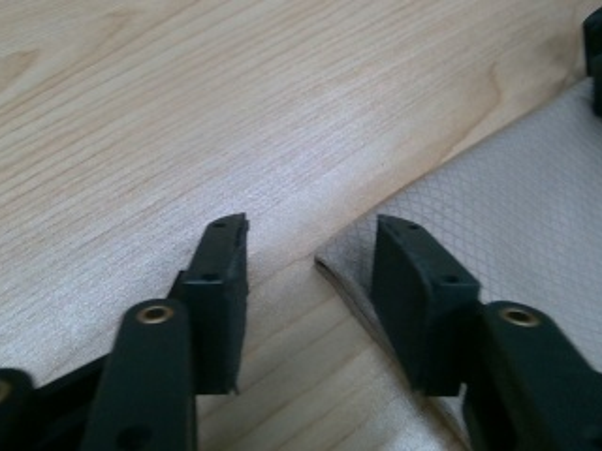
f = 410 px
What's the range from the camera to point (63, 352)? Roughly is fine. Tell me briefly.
From the lens, point (63, 352) is about 0.10 meters away.
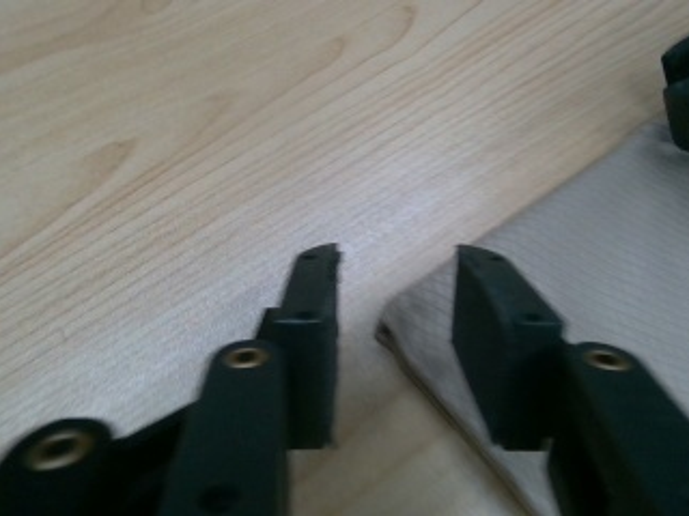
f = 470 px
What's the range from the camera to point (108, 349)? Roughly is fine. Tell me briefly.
From the lens, point (108, 349) is about 0.12 meters away.
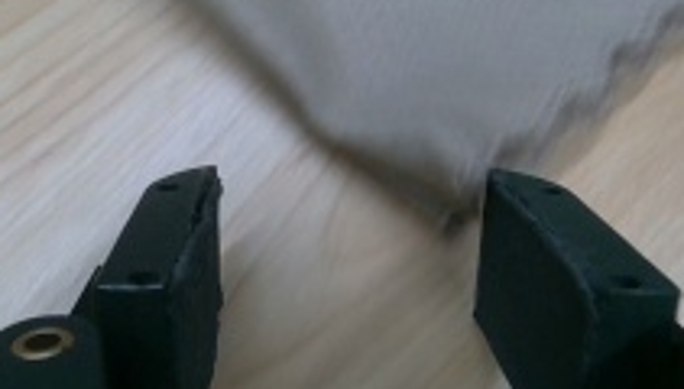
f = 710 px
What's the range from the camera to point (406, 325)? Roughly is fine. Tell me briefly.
From the lens, point (406, 325) is about 0.11 meters away.
